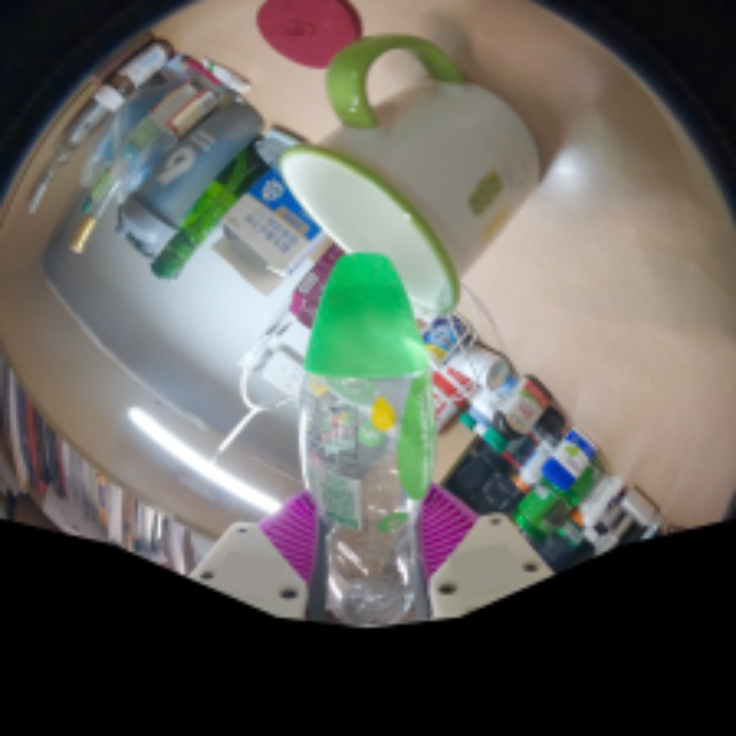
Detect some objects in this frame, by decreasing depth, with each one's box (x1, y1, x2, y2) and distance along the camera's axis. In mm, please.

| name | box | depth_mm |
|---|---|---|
| white power strip | [260, 348, 302, 394] | 627 |
| purple box | [289, 243, 345, 329] | 384 |
| blue and white box | [223, 168, 325, 276] | 311 |

